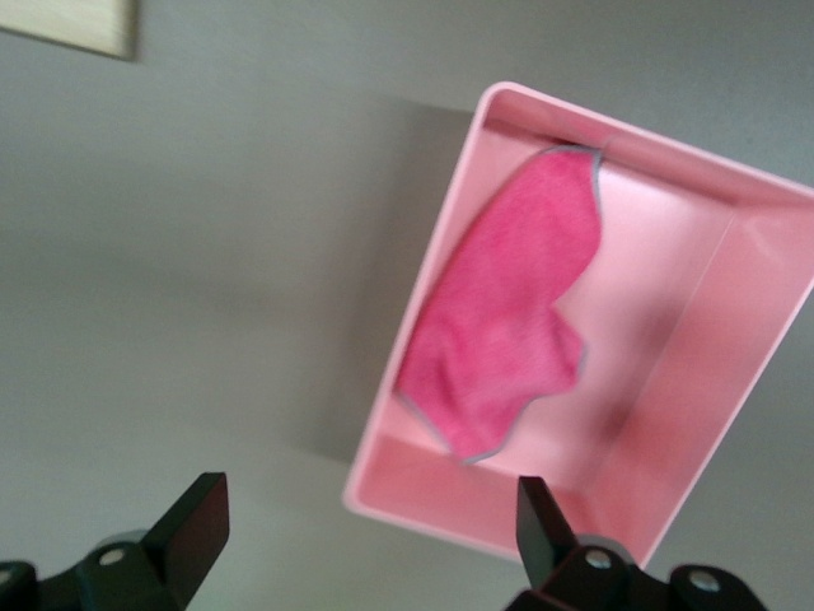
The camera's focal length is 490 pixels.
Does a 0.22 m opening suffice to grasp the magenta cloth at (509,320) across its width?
yes

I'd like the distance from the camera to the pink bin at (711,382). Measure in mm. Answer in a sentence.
The pink bin at (711,382) has a depth from the camera of 366 mm.

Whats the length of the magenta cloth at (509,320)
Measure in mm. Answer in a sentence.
Along its longest axis, the magenta cloth at (509,320) measures 272 mm.

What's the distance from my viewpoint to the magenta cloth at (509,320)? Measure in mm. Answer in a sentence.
In this image, the depth of the magenta cloth at (509,320) is roughly 430 mm.

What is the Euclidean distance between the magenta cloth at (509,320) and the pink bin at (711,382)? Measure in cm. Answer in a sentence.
The distance of the magenta cloth at (509,320) from the pink bin at (711,382) is about 16.0 cm.

